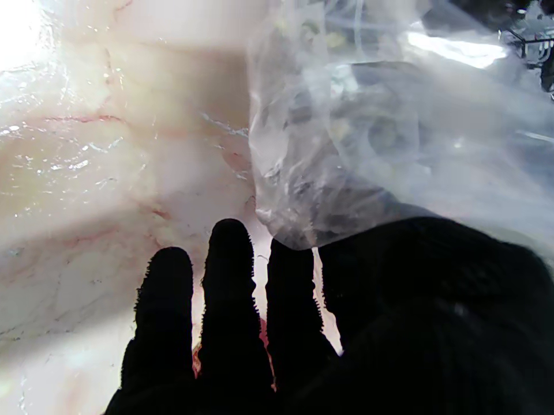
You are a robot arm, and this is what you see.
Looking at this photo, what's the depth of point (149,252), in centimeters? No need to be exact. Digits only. 22
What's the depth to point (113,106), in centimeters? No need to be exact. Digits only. 19
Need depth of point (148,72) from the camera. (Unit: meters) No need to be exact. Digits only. 0.20
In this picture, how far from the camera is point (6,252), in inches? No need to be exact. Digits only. 7
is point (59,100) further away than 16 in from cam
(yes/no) No
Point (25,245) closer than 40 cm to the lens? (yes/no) Yes
